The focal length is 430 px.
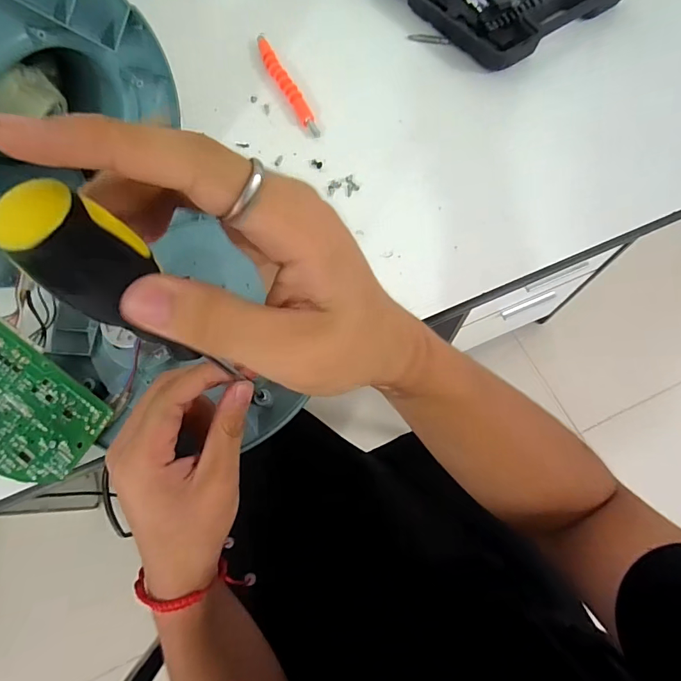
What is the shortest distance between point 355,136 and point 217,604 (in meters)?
0.42

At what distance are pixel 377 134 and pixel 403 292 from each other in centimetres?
18.4

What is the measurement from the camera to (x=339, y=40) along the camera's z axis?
470 mm

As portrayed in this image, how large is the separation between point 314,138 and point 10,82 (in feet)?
0.86

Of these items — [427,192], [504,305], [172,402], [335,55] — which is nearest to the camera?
[172,402]

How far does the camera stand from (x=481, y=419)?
9.83 inches

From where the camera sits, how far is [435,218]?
0.39 m

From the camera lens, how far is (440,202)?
15.66 inches

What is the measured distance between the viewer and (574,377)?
1.05 metres

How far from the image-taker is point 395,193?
1.322 feet

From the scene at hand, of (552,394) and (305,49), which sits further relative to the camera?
(552,394)

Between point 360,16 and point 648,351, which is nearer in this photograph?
point 360,16

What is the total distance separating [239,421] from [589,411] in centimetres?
100.7

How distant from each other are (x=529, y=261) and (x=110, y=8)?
38.8cm

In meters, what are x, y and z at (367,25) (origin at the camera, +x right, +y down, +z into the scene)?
(0.033, -0.378, 0.470)

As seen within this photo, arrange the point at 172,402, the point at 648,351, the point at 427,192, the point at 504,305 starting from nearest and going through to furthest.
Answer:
the point at 172,402 < the point at 427,192 < the point at 504,305 < the point at 648,351

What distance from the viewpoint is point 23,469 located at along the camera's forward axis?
12.28 inches

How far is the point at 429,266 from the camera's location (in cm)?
37.8

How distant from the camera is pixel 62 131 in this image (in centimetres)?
10.0

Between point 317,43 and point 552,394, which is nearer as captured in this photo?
point 317,43

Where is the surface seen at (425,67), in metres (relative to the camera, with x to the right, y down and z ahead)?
(0.096, -0.307, 0.446)

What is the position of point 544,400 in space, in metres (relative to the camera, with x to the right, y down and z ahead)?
(0.506, 0.141, 1.080)

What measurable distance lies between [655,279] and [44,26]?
1.19 m
